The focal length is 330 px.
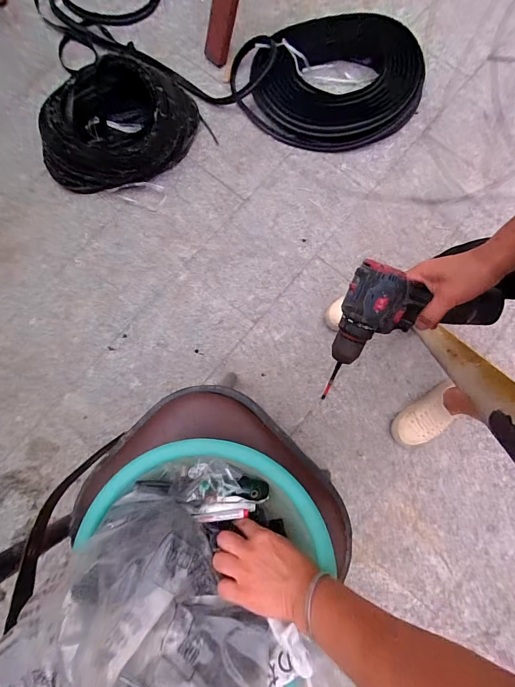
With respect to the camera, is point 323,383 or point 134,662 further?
point 323,383

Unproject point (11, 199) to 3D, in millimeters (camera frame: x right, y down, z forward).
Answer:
(-845, -494, 1140)

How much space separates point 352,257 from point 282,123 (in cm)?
52.2

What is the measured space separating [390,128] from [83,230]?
42.83 inches

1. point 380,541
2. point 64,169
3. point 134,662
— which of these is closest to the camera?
point 134,662

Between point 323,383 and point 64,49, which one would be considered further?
point 64,49

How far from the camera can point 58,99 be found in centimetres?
103.0

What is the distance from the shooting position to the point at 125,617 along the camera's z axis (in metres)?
0.35

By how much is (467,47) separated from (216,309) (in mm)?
1370

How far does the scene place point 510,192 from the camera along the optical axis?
1092mm

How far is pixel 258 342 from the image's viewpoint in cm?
100.7

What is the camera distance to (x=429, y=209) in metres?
1.09

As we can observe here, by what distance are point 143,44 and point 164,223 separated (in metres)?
0.82

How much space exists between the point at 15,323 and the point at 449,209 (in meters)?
1.44

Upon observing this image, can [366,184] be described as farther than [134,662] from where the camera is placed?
Yes

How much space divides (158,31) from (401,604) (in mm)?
2038

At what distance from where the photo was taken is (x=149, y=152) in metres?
1.04

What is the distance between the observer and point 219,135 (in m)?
1.15

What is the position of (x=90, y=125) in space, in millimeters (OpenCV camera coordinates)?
(-557, -726, 1107)

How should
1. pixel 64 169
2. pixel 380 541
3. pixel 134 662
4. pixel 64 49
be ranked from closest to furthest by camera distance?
pixel 134 662, pixel 380 541, pixel 64 169, pixel 64 49

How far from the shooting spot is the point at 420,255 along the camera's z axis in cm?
106.4

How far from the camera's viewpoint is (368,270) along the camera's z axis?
40.0 cm

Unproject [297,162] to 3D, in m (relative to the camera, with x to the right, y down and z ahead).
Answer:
(0.134, -0.612, 1.122)
